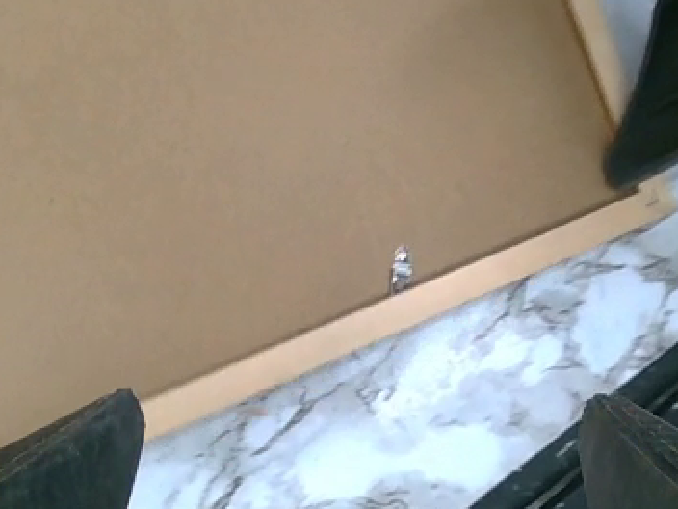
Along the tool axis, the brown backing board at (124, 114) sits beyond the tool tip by 177 mm.
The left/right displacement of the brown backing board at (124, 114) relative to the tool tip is 103 mm left.
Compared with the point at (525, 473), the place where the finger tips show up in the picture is higher.
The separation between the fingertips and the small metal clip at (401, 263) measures 190 mm.
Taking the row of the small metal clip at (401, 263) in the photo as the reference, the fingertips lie below it.
